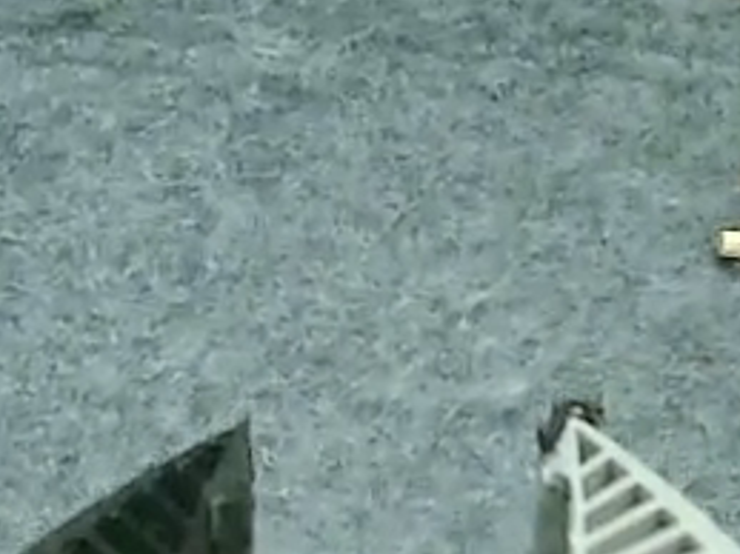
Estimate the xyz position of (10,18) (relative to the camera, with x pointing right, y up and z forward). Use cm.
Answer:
(-6.9, 4.9, 24.2)

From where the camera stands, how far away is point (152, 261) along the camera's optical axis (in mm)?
234

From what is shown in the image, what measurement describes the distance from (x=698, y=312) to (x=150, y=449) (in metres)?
0.099

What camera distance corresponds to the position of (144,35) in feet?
0.780

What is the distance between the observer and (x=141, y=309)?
0.767 feet

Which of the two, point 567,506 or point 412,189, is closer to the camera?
point 567,506

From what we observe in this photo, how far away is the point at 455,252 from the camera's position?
22.7 centimetres

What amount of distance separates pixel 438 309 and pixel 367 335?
0.53 inches

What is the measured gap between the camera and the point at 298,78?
0.233 metres

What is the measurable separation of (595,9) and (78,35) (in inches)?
3.74

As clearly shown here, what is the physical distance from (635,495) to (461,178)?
0.115 m

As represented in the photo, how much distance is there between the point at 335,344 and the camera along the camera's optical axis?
0.228 meters

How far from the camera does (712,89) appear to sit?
0.223 metres

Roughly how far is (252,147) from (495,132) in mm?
44

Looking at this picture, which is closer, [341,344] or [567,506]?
[567,506]

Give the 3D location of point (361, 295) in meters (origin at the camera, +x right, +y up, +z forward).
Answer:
(-0.002, -0.003, 0.228)

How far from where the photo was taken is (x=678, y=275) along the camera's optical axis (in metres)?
0.221

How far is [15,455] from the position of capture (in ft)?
0.771

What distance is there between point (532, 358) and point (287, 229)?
49 millimetres

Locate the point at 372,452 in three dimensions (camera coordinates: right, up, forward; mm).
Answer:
(0, -31, 226)
